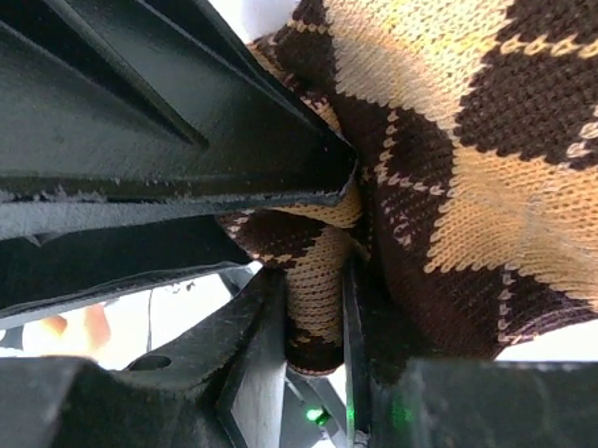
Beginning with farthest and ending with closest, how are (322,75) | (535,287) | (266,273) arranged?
(266,273)
(322,75)
(535,287)

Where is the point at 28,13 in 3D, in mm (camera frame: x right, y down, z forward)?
(-39, -31, 76)

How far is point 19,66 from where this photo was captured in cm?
7.8

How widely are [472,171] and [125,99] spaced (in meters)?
0.057

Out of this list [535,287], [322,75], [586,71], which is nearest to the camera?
[586,71]

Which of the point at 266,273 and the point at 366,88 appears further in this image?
the point at 266,273

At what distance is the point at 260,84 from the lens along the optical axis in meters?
0.102

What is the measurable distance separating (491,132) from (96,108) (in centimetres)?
6.0

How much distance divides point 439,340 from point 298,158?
1.84 inches

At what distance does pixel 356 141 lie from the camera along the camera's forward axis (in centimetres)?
11.0

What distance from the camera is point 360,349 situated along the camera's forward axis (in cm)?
8.3

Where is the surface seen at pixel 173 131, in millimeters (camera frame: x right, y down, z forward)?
(-21, -16, 87)

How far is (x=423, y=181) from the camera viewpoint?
0.308ft

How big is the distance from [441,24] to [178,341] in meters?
0.065

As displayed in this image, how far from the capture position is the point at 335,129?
0.113m

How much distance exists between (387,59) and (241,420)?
61mm

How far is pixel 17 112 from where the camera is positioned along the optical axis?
75mm

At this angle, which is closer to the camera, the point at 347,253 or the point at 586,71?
the point at 586,71

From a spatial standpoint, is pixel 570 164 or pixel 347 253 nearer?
pixel 570 164

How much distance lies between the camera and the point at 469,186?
8.4 centimetres

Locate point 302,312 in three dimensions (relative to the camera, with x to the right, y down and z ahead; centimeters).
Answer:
(0.1, 2.2, 13.0)

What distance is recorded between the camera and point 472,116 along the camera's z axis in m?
0.075
